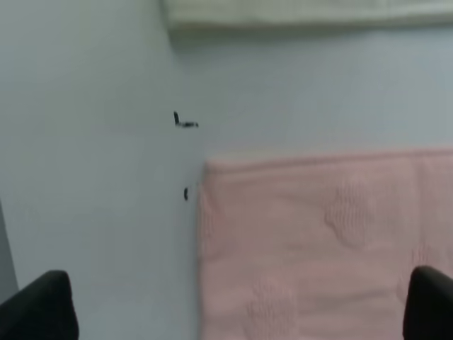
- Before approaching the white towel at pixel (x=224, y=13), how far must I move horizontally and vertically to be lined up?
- left by 0.2 inches, up by 2.6 inches
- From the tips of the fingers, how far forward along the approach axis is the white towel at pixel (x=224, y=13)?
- 5.1 inches
